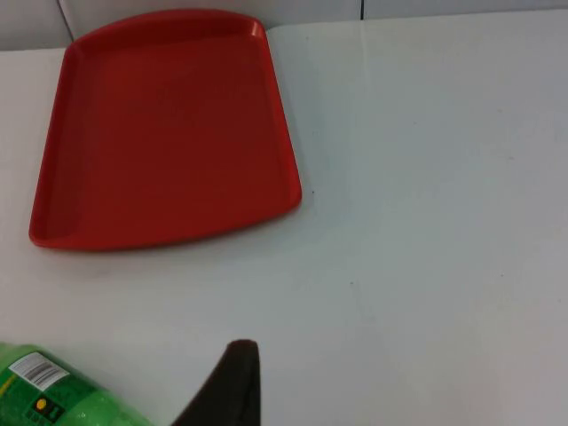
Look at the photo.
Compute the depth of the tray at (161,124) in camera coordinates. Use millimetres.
607 millimetres.

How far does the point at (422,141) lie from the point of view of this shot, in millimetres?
563 millimetres.

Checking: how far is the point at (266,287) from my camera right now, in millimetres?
460 millimetres.

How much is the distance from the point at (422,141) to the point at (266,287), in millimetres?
236 millimetres.

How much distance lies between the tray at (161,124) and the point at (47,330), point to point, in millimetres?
262 millimetres.

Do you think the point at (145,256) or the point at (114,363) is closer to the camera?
The point at (114,363).

